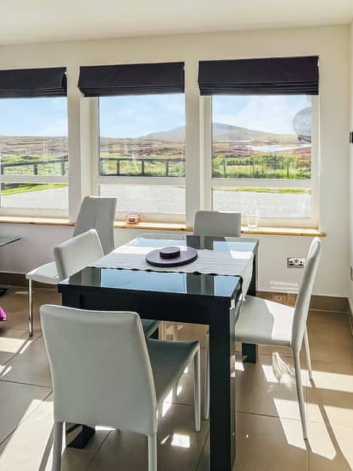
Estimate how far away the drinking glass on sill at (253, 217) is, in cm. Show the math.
Edges: (252, 206), (252, 229)
Actual span ≈ 20.5 cm
Span in pixels = 229 - 206 = 23 px
Focal length ≈ 550 px
Distance from the camera = focal length · actual span / span in pixels = 550 · 20.5 / 23 = 490.2 cm
